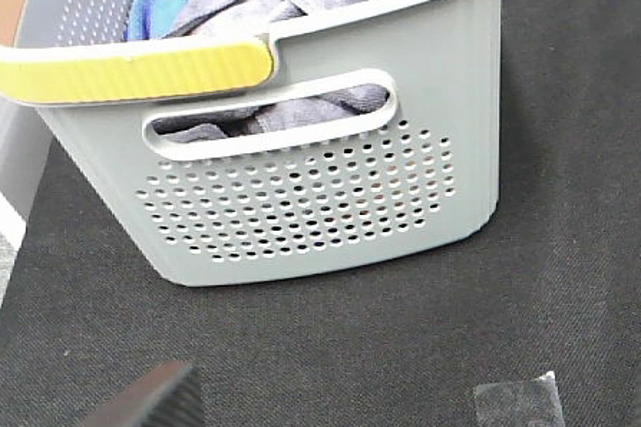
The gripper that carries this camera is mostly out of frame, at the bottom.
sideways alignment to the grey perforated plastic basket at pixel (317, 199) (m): left by 0.05
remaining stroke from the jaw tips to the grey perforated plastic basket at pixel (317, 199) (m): 0.27
